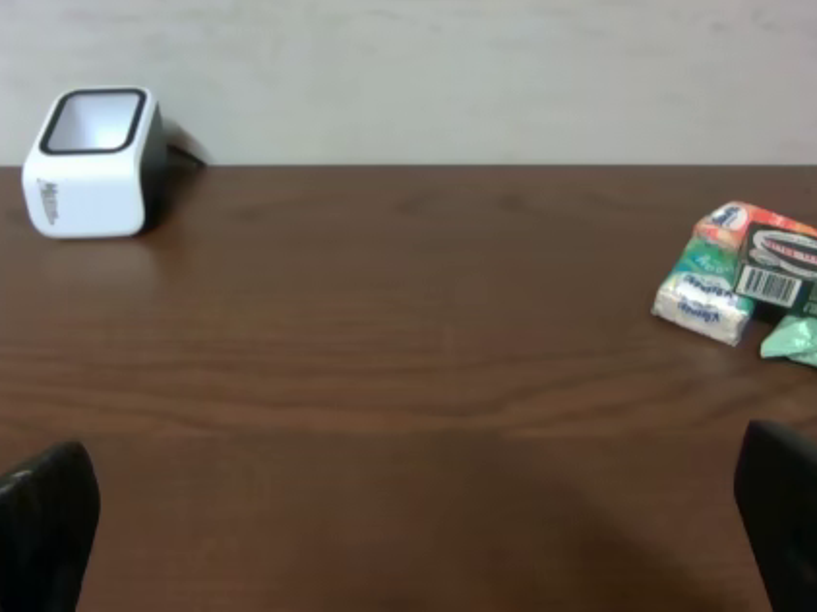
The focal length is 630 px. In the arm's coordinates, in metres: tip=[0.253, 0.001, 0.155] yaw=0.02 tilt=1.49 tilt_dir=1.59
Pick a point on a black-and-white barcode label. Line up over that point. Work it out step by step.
Black-and-white barcode label: at (767, 285)
Going straight down, the gripper lands: below the picture
Offset right in the picture ≈ 0.213 m
Offset up in the picture ≈ 0.251 m
Picture right, in the arm's axes = (cos(yaw), sin(yaw)) = (cos(0.02), sin(0.02)) = (1.000, 0.020)
Picture up, in the arm's axes = (-sin(yaw), cos(yaw)) = (-0.020, 1.000)
Move = offset right × picture right + offset up × picture up = 0.213 × (1.000, 0.020) + 0.251 × (-0.020, 1.000) = (0.208, 0.255) m
New position = tip + move = (0.253, 0.001) + (0.208, 0.255) = (0.461, 0.256) m
Distance to move = √(0.208² + 0.255²) = 0.329 m
Lined up to begin with (within 0.02 m)? 0.329 ≥ 0.02, so no
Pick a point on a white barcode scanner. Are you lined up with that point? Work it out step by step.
White barcode scanner: at (95, 163)
Going straight down, the gripper lands: below the picture
Offset right in the picture ≈ -0.231 m
Offset up in the picture ≈ 0.372 m
Picture right, in the arm's axes = (cos(yaw), sin(yaw)) = (cos(0.02), sin(0.02)) = (1.000, 0.020)
Picture up, in the arm's axes = (-sin(yaw), cos(yaw)) = (-0.020, 1.000)
Move = offset right × picture right + offset up × picture up = -0.231 × (1.000, 0.020) + 0.372 × (-0.020, 1.000) = (-0.238, 0.367) m
New position = tip + move = (0.253, 0.001) + (-0.238, 0.367) = (0.015, 0.368) m
Distance to move = √((-0.238)² + 0.367²) = 0.437 m
Lined up (within 0.02 m)? 0.437 ≥ 0.02, so no
